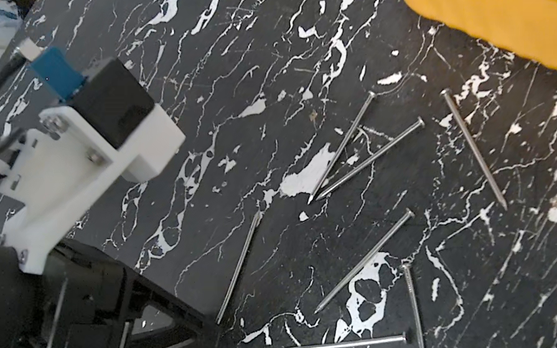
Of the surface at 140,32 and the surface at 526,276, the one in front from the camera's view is the surface at 526,276.
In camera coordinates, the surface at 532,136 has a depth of 210 millimetres.
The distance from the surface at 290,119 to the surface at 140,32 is 209 millimetres.
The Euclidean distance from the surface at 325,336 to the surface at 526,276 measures 107 millimetres.
